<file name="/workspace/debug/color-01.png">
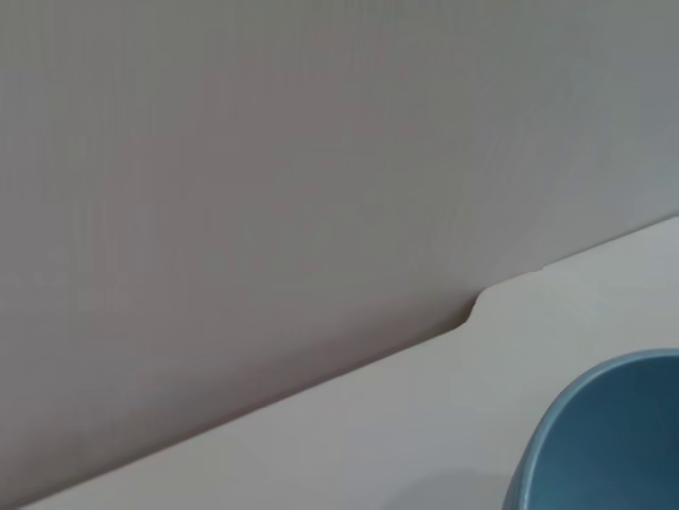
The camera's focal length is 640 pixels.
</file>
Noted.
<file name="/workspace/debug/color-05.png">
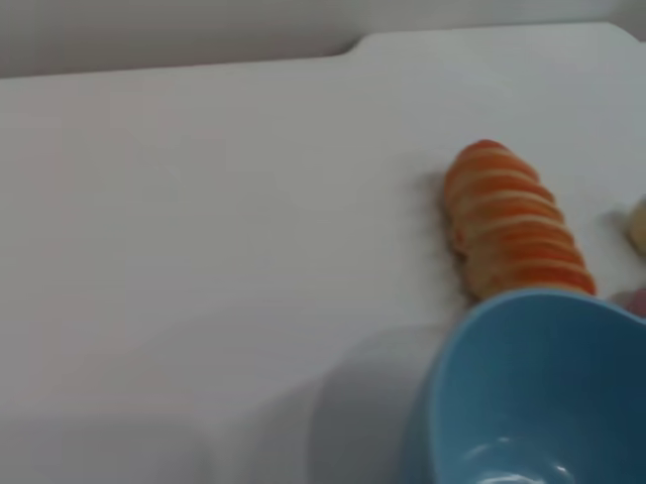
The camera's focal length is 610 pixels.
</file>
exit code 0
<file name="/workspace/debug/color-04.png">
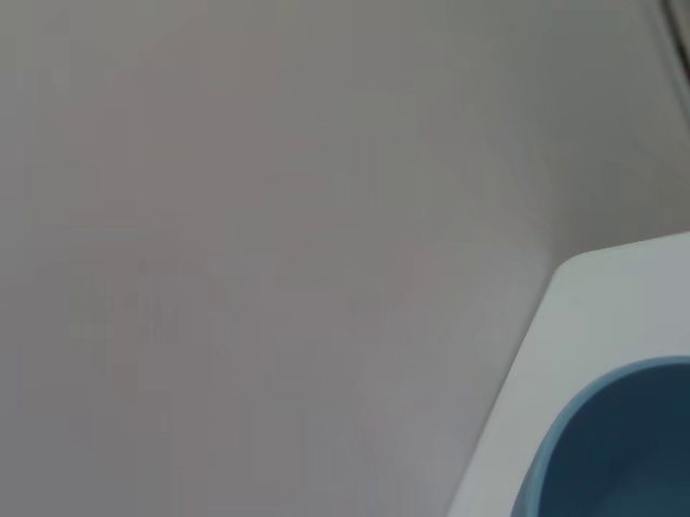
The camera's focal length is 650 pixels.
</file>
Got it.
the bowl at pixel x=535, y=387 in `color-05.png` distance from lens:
24.5 centimetres
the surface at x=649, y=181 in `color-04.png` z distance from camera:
96.6 centimetres
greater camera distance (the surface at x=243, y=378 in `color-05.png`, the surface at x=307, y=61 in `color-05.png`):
The surface at x=307, y=61 in `color-05.png`
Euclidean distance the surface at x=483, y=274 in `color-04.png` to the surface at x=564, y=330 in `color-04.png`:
9.0 centimetres
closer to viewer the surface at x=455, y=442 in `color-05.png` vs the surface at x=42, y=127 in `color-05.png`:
The surface at x=455, y=442 in `color-05.png`
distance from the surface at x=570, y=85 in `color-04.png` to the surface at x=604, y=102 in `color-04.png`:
10.7 centimetres
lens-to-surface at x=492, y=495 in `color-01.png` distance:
32.9 centimetres
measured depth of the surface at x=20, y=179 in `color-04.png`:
32.1 centimetres
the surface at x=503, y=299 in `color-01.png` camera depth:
47.1 centimetres
